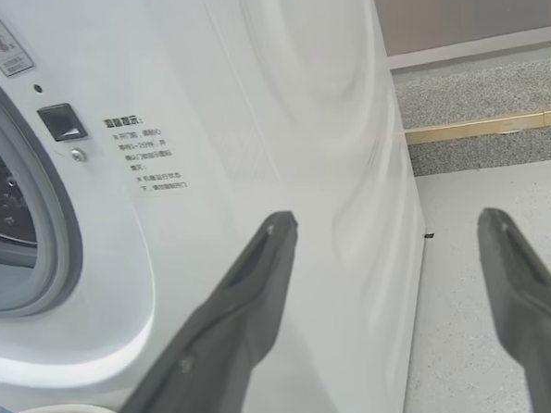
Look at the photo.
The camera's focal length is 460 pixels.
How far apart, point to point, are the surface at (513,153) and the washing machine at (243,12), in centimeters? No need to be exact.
Roughly 75cm.
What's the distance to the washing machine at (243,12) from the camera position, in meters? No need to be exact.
0.29m from the camera.
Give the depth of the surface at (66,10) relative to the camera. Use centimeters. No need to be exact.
I'd estimate 23cm.
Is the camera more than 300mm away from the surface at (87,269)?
yes
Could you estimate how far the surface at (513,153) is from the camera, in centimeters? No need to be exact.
I'd say 85cm.
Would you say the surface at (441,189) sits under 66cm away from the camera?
no
